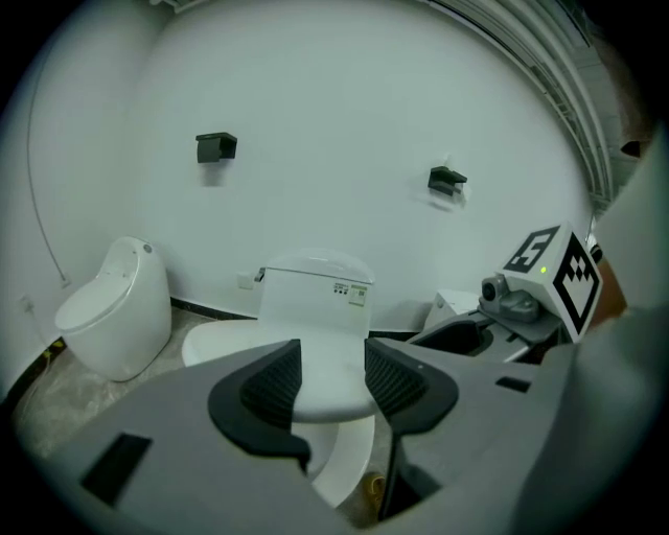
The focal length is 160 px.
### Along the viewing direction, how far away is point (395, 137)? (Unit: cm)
60.5 centimeters.

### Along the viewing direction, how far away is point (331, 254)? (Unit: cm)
54.5 centimeters.

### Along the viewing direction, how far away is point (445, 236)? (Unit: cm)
79.0 centimeters.

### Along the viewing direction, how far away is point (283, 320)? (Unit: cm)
51.0 centimeters.

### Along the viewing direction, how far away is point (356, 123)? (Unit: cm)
58.1 centimeters.

